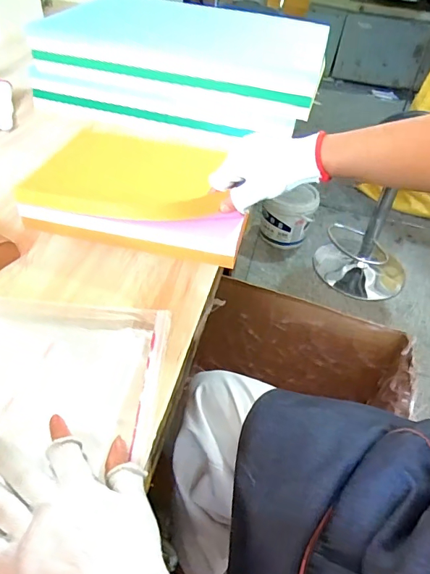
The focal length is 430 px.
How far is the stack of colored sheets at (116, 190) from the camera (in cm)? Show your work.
Edges: (20, 181), (244, 226)
Physical size ~ 32.7 cm
Size in the image = sqrt((244 - 20)**2 + (226 - 181)**2) = 228 px
Distance = focal length * physical size / size in the image = 430 * 32.7 / 228 = 61.7 cm
